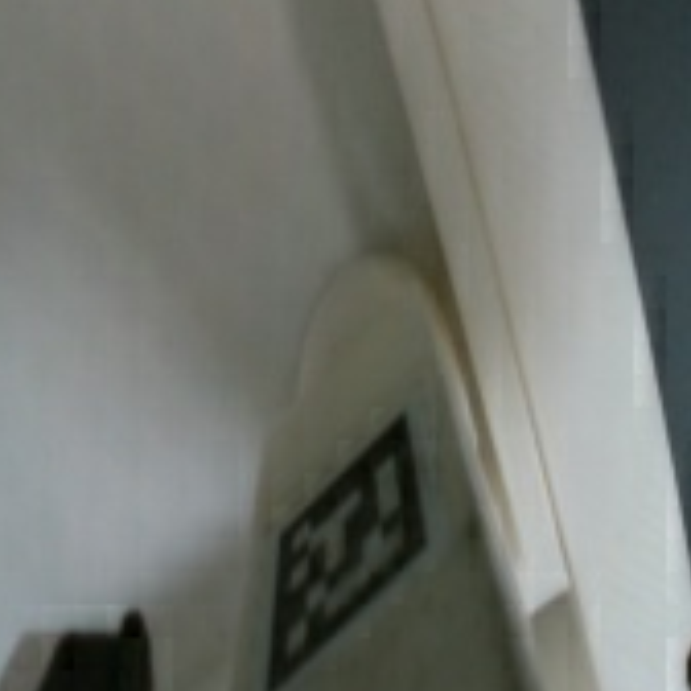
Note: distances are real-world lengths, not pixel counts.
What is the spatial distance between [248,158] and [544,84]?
0.055 m

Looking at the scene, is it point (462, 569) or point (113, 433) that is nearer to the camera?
point (462, 569)

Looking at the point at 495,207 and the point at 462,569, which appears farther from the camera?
the point at 495,207

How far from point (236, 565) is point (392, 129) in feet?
0.200

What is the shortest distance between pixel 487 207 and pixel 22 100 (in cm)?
8.5

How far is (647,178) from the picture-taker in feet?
0.430

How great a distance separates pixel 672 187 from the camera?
0.432 ft

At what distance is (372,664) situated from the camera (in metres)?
0.063

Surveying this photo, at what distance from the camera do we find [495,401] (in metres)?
0.109

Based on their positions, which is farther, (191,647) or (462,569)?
(191,647)

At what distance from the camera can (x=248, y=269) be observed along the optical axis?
128mm

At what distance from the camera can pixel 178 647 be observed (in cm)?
14.2

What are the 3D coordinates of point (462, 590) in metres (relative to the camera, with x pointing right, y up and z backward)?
(0.011, -0.013, -0.061)

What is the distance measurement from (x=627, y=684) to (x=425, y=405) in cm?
6.3

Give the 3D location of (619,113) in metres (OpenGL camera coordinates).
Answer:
(0.055, 0.026, -0.128)

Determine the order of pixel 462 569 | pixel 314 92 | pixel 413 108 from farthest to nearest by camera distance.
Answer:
1. pixel 314 92
2. pixel 413 108
3. pixel 462 569

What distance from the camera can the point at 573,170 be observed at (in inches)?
3.96

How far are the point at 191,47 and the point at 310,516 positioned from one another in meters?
0.060

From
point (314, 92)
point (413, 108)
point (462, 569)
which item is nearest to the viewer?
point (462, 569)

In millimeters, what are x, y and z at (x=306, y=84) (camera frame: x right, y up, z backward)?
(-7, 28, -122)

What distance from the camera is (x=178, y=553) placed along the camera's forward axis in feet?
0.453

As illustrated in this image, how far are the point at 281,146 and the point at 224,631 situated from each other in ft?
0.198

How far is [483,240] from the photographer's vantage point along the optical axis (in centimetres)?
10.4
